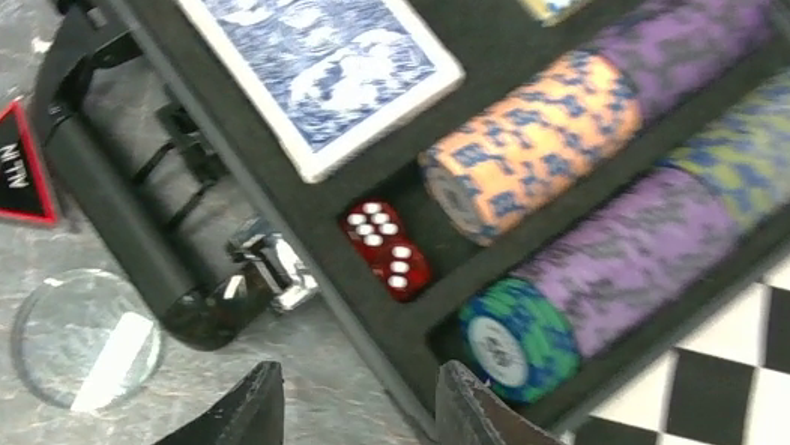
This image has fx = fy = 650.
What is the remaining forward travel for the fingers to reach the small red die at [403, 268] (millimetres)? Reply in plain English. The forward offset of the small red die at [403, 268] from the gripper's fingertips along the approach axis is 71 mm.
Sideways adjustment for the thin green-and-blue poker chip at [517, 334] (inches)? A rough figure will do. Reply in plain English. For the fingers to line up with the thin green-and-blue poker chip at [517, 334], the hand should shift 2 in to the right.
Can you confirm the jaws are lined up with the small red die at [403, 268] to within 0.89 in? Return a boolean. false
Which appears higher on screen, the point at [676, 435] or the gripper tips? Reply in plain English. In the 2D image, the gripper tips appear higher than the point at [676, 435].
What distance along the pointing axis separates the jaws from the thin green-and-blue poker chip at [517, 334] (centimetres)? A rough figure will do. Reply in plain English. Along where the gripper points, the separation between its tips and the thin green-and-blue poker chip at [517, 334] is 4 cm.
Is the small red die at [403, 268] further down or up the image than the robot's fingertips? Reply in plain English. The small red die at [403, 268] is further up in the image.
